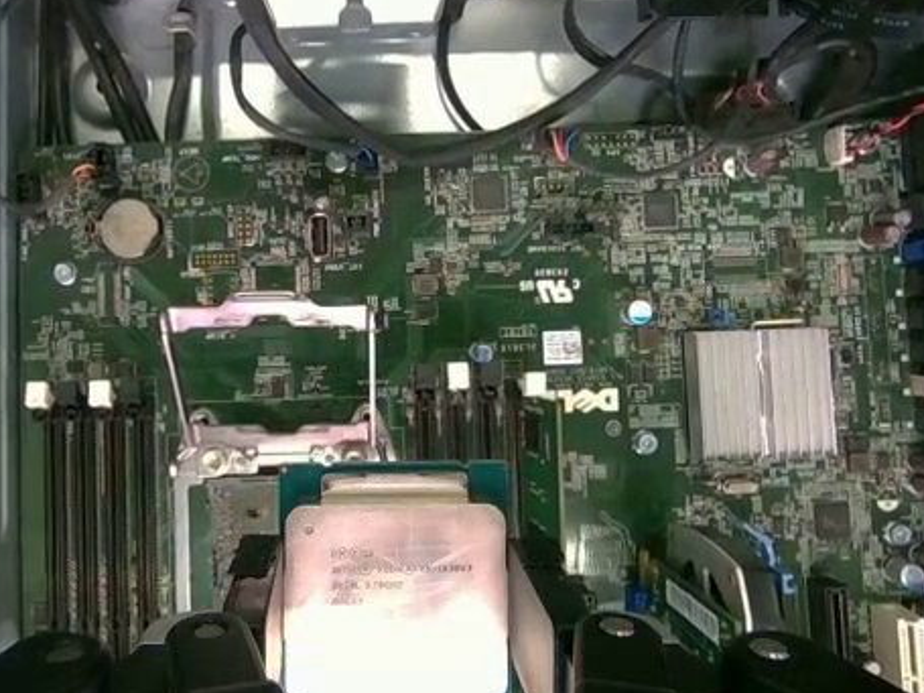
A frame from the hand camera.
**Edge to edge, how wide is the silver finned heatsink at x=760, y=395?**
4.6 cm.

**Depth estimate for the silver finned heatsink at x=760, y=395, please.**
26.0 cm.

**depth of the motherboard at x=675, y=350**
27.1 cm.

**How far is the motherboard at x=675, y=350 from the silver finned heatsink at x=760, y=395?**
2.9 cm.

